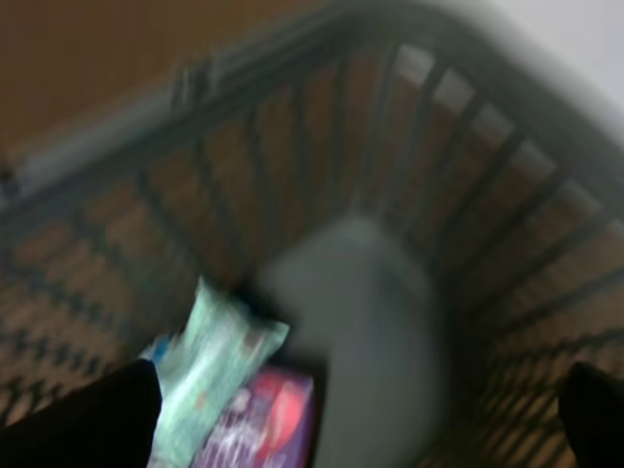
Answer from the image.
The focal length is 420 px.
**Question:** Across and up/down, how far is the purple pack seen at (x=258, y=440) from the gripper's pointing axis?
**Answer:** left: 81 millimetres, down: 226 millimetres

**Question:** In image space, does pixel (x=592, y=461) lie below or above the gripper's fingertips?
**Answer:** below

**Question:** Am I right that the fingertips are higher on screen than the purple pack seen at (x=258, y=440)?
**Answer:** yes

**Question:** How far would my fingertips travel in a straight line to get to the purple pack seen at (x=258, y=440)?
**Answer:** 290 millimetres

